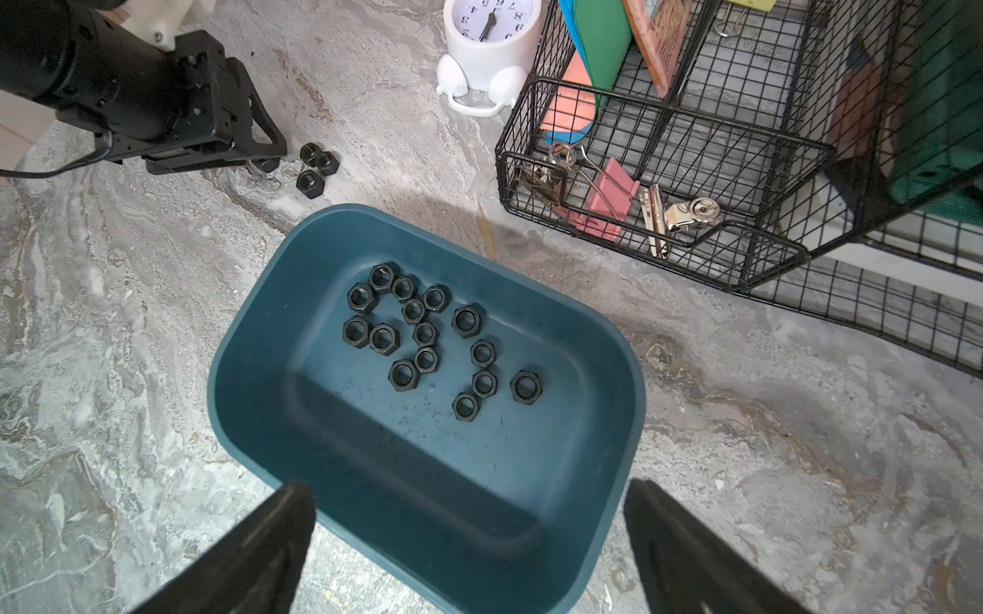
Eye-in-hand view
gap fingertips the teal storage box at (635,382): 4.9 inches
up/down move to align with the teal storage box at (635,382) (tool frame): 1.2 inches down
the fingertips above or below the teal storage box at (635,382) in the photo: below
